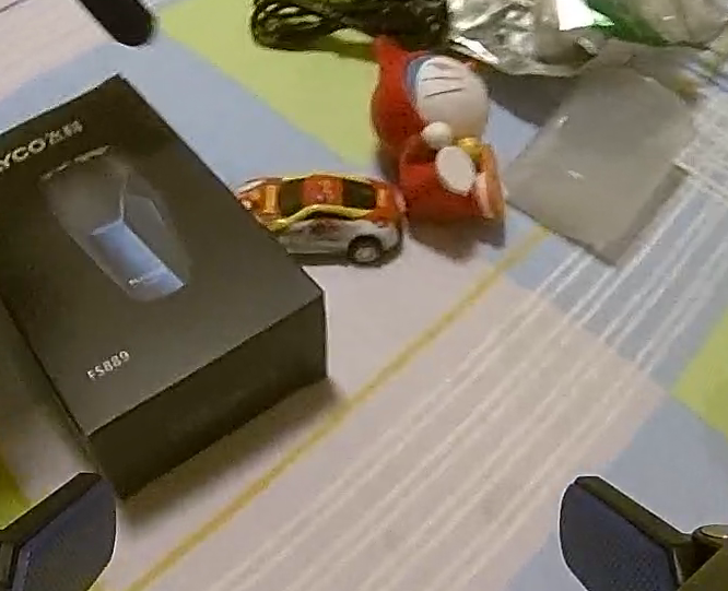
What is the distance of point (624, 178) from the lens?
0.983 ft

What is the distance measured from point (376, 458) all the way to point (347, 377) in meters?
0.030

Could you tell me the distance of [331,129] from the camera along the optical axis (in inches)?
13.16

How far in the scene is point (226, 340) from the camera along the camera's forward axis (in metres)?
0.218

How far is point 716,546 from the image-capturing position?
90 mm

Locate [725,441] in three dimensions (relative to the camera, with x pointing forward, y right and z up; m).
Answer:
(0.255, 0.122, -0.049)

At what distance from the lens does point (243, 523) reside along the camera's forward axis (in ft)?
0.769

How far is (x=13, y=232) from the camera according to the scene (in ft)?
0.788

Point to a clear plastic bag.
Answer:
(602, 170)

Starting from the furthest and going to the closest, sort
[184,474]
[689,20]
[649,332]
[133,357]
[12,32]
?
[12,32], [689,20], [649,332], [184,474], [133,357]

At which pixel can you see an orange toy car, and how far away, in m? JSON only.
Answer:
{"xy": [329, 214], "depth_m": 0.282}

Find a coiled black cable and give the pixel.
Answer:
(340, 12)

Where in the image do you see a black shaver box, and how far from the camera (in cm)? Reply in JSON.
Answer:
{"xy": [132, 280], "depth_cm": 22.9}

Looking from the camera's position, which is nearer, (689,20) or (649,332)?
(649,332)

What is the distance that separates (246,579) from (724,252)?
0.217 m

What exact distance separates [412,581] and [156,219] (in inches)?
5.19

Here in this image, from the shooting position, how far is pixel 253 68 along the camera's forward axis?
0.358 metres

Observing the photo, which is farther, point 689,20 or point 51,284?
point 689,20

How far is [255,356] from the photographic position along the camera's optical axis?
0.747ft

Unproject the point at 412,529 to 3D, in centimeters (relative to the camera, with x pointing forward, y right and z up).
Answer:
(23.6, 1.5, -6.9)

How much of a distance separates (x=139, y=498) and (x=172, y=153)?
11.1 cm
